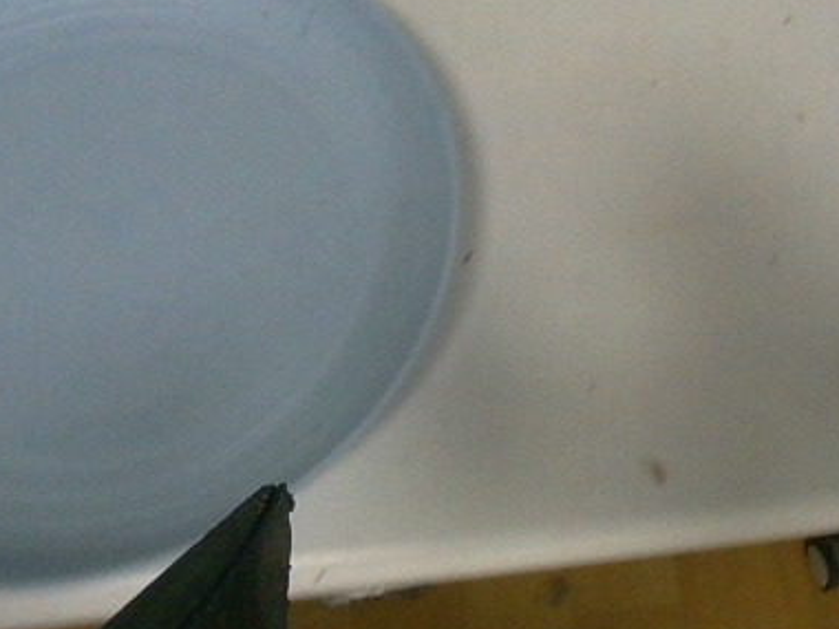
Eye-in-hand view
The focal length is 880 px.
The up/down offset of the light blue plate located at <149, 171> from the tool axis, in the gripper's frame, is 3.9 cm down.
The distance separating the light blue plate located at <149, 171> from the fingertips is 23.8 cm.
